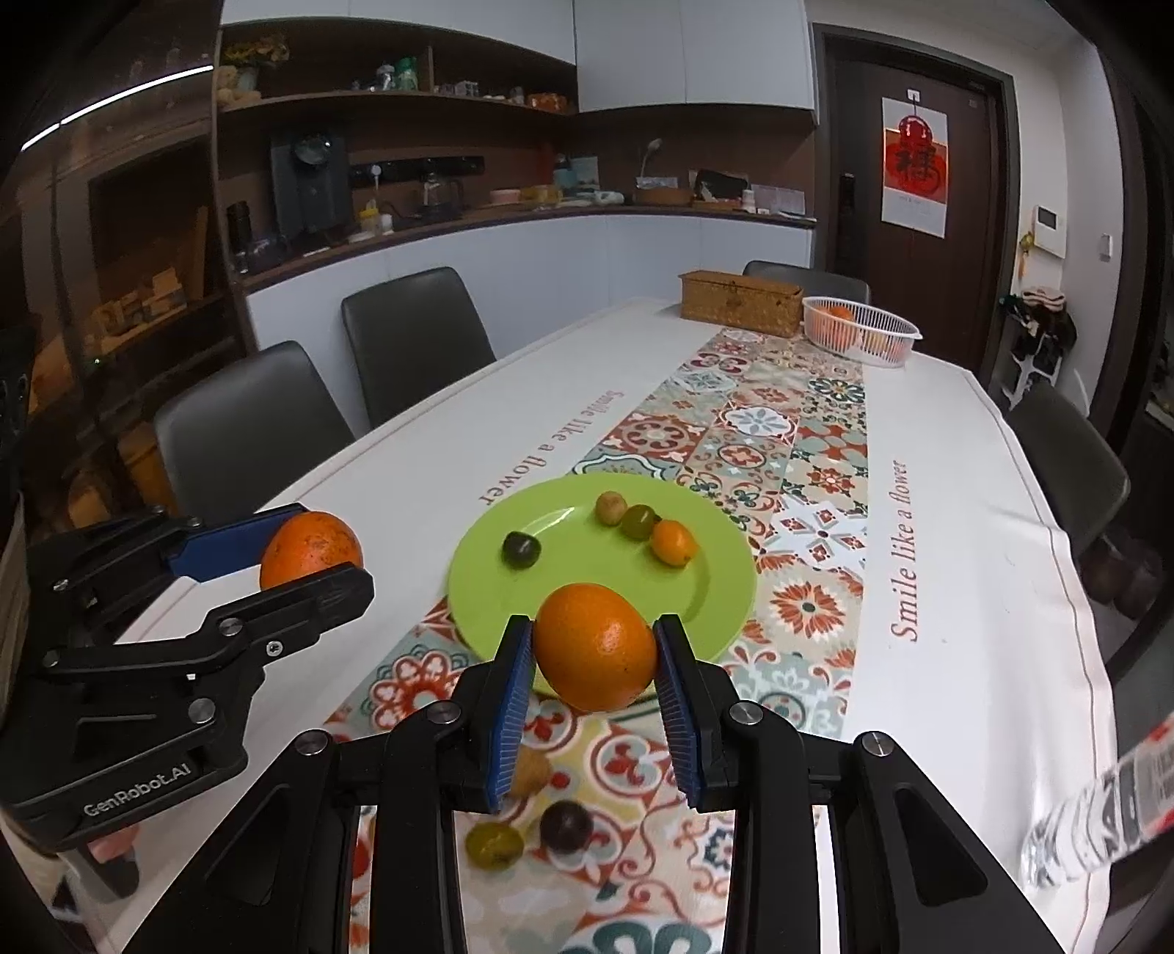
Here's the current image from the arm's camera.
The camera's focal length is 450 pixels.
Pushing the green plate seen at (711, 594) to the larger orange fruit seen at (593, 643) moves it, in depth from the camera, closer
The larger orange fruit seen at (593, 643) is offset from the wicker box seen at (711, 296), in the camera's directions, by 25 cm to the left, 47 cm down and 76 cm back.
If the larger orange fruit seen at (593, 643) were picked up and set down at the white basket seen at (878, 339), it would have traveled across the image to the right.
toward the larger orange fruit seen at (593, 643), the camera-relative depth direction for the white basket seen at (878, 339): closer
